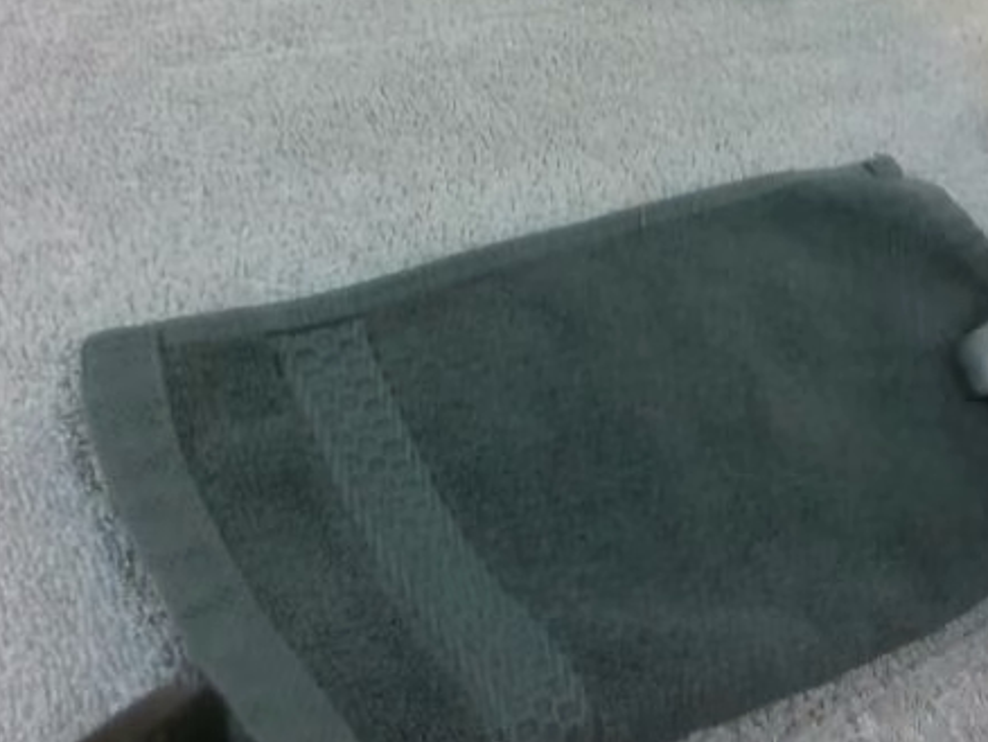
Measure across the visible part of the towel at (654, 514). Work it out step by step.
Actual span ≈ 14.6 cm
Endpoints: (537, 236), (738, 714)
Span in the image = √((738 - 537)² + (714 - 236)²) = 519 px
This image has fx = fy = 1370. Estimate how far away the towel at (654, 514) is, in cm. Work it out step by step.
Distance = focal length × actual span / span in the image = 1370 × 14.6 / 519 = 38.5 cm
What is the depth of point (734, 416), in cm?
39.7
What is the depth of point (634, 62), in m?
0.46
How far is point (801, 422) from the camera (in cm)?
40.8
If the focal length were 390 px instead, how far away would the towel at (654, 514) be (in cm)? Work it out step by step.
Distance = focal length × actual span / span in the image = 390 × 14.6 / 519 = 11.0 cm
